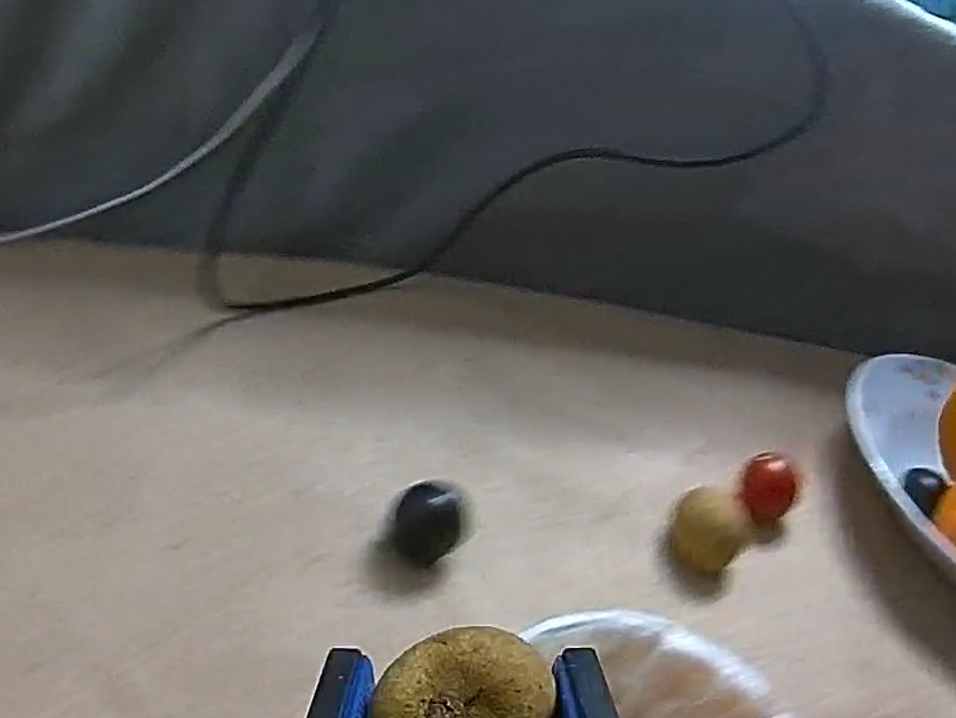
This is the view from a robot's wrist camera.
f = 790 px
Which would a vertical shutter slit moving right-to-left across the frame expose first, the black fruit at pixel (428, 519) or the peeled segment?
The peeled segment

Would the peeled segment have a bigger row number than the black fruit at pixel (428, 519) in an image array where row 0 is the top?
Yes

Suppose someone exchanges the positions of the black fruit at pixel (428, 519) and the peeled segment; where would the black fruit at pixel (428, 519) sit relative to the peeled segment in the photo, right or left?
Right

If each object's y is its pixel distance from the top edge of the image, which is farther from zero, the black fruit at pixel (428, 519) or the peeled segment?
The peeled segment

